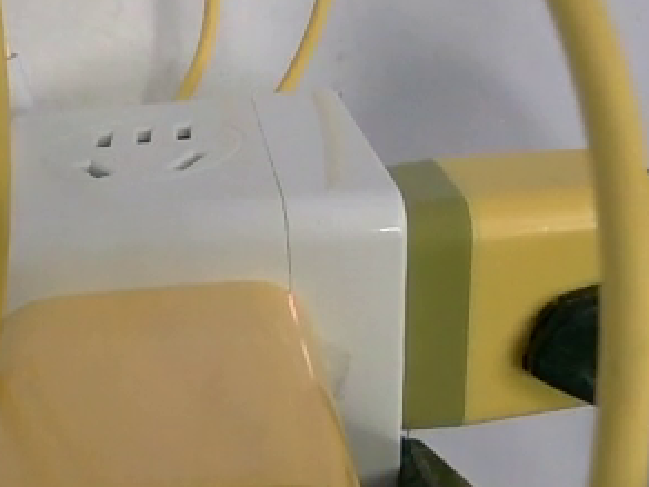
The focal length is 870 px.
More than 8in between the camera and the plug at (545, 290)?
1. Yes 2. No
2

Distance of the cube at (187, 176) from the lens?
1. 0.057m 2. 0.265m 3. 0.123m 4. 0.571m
3

